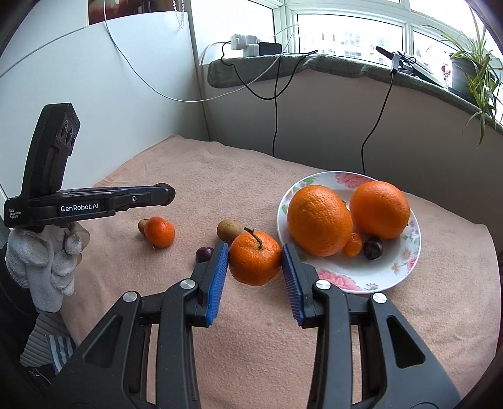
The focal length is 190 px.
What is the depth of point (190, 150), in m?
0.421
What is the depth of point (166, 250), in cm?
22.2
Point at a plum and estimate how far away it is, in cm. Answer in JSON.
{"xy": [203, 253], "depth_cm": 19.7}
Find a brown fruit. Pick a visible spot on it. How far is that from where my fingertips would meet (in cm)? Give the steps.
Where the fingertips would meet: pixel (254, 252), depth ≈ 12.9 cm
Brown fruit: pixel (228, 229), depth ≈ 21.5 cm
Forward = object depth − fingertip depth = 21.5 − 12.9 = 8.6 cm
Right of the fingertips ≈ -2.8 cm
Down from the fingertips ≈ -0.2 cm
Total distance = √(forward² + right² + down²) = √(8.6² + (-2.8)² + (-0.2)²) = 9.0 cm
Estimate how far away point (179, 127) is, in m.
0.528
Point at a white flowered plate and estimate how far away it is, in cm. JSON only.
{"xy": [406, 267], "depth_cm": 13.9}
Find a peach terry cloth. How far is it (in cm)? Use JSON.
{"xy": [251, 346], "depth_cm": 13.2}
